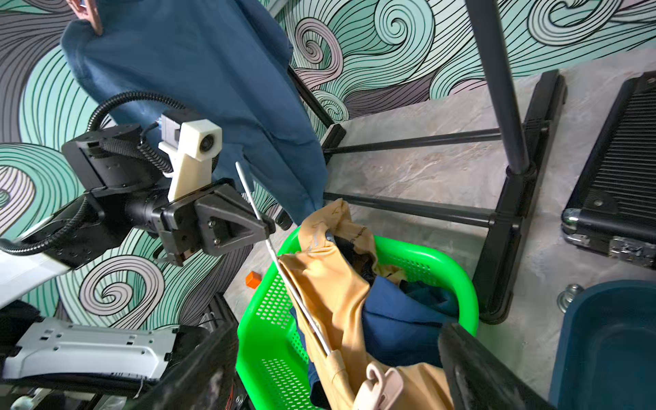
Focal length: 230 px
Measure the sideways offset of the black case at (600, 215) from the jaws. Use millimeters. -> About 259 mm to the right, I think.
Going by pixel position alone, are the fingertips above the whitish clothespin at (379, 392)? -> Yes.
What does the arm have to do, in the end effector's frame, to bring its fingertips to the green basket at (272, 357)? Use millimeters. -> It's 117 mm to the left, 342 mm down and 198 mm forward in the gripper's frame.
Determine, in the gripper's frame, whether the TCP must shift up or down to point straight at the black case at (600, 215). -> To aim directly at the black case at (600, 215), the end effector must shift, in its own frame, down.
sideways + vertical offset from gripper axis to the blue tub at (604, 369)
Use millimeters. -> The in-plane displacement from the gripper axis to the blue tub at (604, 369) amounts to 246 mm to the right and 134 mm down.
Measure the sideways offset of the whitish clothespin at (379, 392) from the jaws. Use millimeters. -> About 32 mm to the right, I think.
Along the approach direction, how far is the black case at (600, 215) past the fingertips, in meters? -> Roughly 0.136 m ahead of the tips.
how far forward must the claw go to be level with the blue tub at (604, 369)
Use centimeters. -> 6.4 cm forward.
